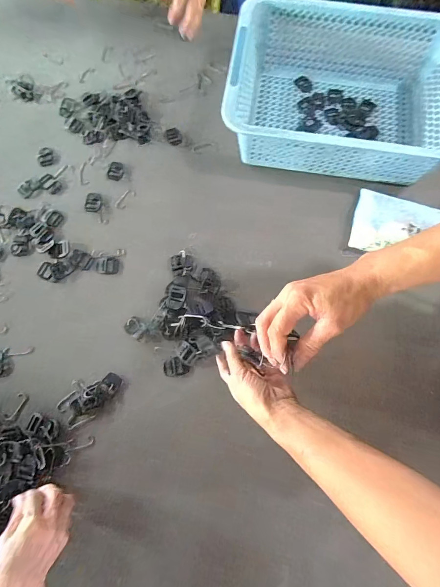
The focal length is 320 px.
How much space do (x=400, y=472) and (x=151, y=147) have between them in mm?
617

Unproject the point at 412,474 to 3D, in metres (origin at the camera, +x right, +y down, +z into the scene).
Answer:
(0.167, 0.157, 0.282)

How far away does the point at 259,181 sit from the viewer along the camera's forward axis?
0.600 m

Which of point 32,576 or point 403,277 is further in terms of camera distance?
point 32,576

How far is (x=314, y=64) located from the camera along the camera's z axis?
64.6 cm

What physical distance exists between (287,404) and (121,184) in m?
0.472

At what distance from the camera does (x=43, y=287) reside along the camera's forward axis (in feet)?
1.767

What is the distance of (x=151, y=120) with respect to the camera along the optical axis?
2.064ft

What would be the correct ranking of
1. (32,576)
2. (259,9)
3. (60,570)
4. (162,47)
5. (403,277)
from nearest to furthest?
(403,277), (32,576), (60,570), (259,9), (162,47)

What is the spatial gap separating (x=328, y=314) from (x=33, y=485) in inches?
18.29

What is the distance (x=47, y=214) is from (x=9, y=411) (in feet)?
1.082

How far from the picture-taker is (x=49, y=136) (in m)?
0.627

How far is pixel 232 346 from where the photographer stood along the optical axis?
416mm

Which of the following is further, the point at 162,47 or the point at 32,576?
the point at 162,47

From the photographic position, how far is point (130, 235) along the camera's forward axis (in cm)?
56.7

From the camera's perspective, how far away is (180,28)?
67.7 centimetres

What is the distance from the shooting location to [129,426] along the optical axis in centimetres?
48.3

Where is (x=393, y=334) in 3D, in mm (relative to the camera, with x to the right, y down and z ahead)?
(279, 66, 521)

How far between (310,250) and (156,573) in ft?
1.707

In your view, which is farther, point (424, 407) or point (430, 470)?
point (424, 407)

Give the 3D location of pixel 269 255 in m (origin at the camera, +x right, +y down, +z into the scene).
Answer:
(0.084, -0.066, 0.555)

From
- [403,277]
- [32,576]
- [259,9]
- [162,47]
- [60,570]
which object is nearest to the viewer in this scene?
[403,277]

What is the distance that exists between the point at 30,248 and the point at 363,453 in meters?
0.575
